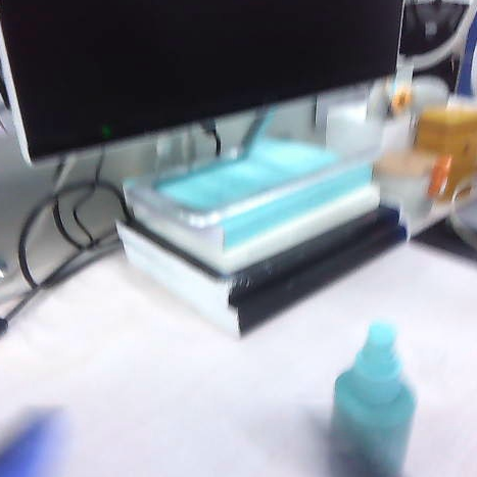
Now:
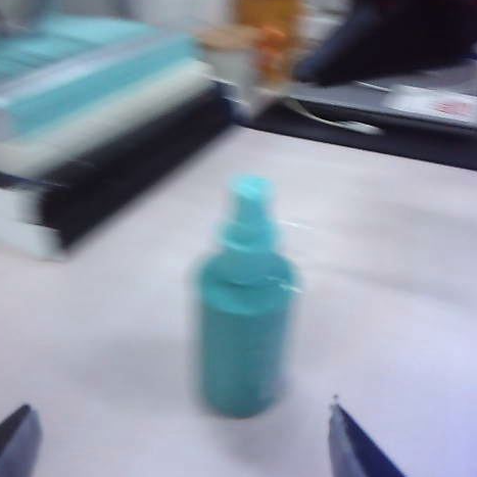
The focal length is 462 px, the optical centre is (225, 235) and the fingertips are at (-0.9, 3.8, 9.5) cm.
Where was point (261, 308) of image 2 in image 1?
[379, 423]
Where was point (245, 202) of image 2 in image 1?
[374, 347]
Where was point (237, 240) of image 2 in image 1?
[364, 369]
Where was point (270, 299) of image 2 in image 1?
[388, 417]
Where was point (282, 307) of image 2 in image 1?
[398, 424]
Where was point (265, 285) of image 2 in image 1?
[384, 405]
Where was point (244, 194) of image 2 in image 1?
[372, 339]
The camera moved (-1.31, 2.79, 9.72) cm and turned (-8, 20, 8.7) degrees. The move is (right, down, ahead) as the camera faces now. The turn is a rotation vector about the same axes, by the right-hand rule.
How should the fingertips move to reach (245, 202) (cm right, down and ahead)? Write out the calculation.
In image 1: (374, 347)
Lens distortion: small
Corrected for the turn = (374, 347) rotated by (8, -20, -8.7) degrees = (216, 266)
Shift in y = 266 - 202 = 64 px
Pixels from centre = 266 - 235 = 31 px
Depth = (focal length · move down - pixels from centre · move ahead) / shift = (462 · 2.79 - 31 · 9.72) / 64 = (1288.98 - 301.32) / 64 = 987.66 / 64 = 15.4 cm
Right of the camera = (x - centre x) · depth / focal length = (245 - 225) · 15.4 / 462 = 0.7 cm
Down from the camera = (y - centre y) · depth / focal length = (202 - 235) · 15.4 / 462 = -1.1 cm
From the fingertips = (right, down, depth) - fingertips = (0.7, -1.1, 15.4) - (-0.9, 3.8, 9.5) = (1.6, -4.9, 5.9) cm
Between the fingers? no
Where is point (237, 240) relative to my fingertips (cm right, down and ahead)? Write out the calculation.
In image 1: (364, 369)
Lens distortion: small
Corrected for the turn = (364, 369) rotated by (8, -20, -8.7) degrees = (210, 288)
Shift in y = 288 - 240 = 48 px
Pixels from centre = 288 - 235 = 53 px
Depth = (focal length · move down - pixels from centre · move ahead) / shift = (462 · 2.79 - 53 · 9.72) / 48 = (1288.98 - 515.16) / 48 = 773.82 / 48 = 16.1 cm
Right of the camera = (x - centre x) · depth / focal length = (237 - 225) · 16.1 / 462 = 0.4 cm
Down from the camera = (y - centre y) · depth / focal length = (240 - 235) · 16.1 / 462 = 0.2 cm
From the fingertips = (right, down, depth) - fingertips = (0.4, 0.2, 16.1) - (-0.9, 3.8, 9.5) = (1.3, -3.6, 6.6) cm
Between the fingers? no
